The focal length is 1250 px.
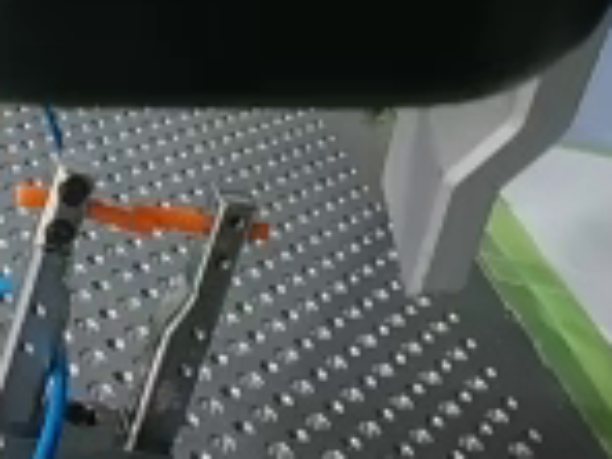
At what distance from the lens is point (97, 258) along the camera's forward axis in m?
0.505

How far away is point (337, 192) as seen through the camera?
650 mm

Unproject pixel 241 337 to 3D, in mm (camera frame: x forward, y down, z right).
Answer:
(488, 42, -25)

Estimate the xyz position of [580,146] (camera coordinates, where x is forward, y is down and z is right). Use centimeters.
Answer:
(87.6, -5.5, 17.9)

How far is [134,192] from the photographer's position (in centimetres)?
57.2

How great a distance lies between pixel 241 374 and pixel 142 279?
0.063 m

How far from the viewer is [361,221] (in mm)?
627

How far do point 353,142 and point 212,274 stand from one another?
53.4cm

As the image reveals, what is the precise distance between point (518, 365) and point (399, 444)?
0.339 feet

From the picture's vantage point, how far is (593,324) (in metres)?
0.609

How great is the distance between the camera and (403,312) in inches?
21.84

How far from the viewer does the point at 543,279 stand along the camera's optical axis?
2.088ft

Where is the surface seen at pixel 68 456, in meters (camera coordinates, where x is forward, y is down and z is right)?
(0.195, 0.036, -0.037)

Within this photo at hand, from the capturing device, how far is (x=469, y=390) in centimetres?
51.2

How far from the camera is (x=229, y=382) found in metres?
0.457

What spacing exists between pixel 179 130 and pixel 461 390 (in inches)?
8.71
